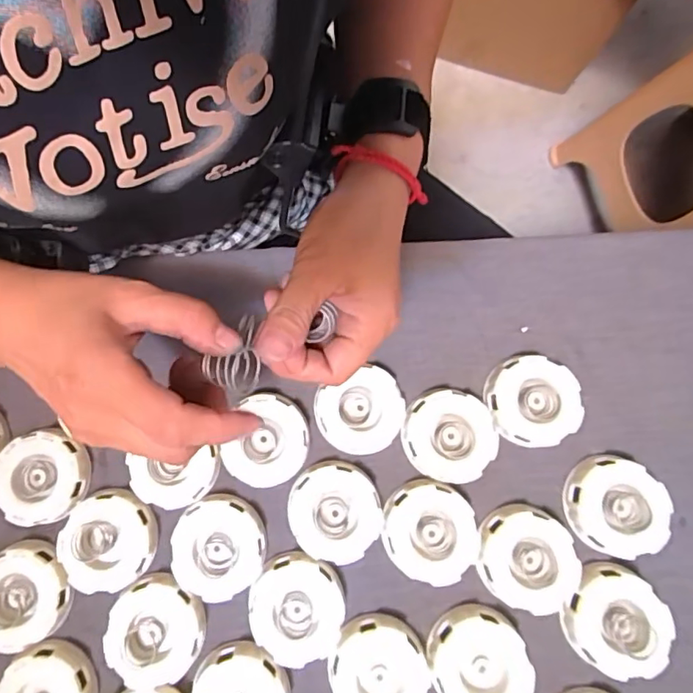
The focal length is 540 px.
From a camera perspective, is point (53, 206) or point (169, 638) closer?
point (53, 206)

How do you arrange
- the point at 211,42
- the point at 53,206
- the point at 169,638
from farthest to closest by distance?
the point at 169,638
the point at 53,206
the point at 211,42

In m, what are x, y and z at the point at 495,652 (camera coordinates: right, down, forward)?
(0.091, 0.191, 0.389)

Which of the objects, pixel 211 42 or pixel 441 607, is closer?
pixel 211 42

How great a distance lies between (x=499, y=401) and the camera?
405 mm

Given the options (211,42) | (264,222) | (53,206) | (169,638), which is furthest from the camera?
(264,222)

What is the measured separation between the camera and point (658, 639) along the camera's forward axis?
386mm

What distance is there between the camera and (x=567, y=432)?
1.307 ft

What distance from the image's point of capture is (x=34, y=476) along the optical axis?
0.369 metres

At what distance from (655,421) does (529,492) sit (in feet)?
0.338

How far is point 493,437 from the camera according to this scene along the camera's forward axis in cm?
40.1

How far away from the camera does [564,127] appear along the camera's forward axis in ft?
3.782

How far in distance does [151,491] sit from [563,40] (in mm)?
1003

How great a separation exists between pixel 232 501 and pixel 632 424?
289 mm

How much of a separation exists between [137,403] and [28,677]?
0.884ft

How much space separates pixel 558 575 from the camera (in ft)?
1.275

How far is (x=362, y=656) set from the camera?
0.380m

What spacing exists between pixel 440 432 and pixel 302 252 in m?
0.186

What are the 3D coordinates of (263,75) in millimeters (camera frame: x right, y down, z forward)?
(-37, -120, 222)

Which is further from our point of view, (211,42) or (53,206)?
(53,206)

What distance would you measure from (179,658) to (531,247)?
0.381m

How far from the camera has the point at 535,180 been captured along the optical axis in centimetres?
116.4

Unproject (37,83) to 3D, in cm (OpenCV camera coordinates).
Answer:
(-11.8, -10.1, 18.3)
